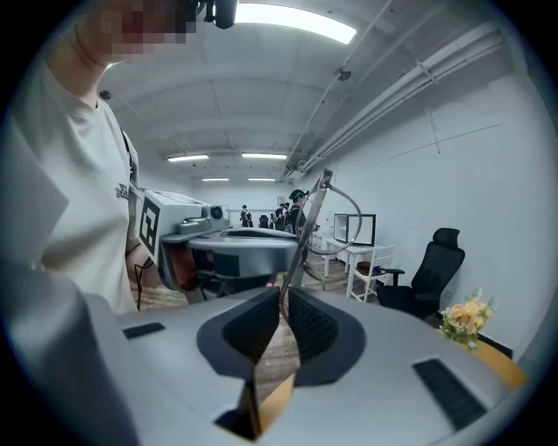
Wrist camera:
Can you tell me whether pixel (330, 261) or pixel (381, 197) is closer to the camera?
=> pixel (381, 197)
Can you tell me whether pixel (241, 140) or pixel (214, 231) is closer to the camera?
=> pixel (214, 231)
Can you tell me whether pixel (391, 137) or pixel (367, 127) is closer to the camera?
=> pixel (391, 137)
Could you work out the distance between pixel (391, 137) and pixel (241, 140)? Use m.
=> 3.91
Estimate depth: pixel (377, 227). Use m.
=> 2.03
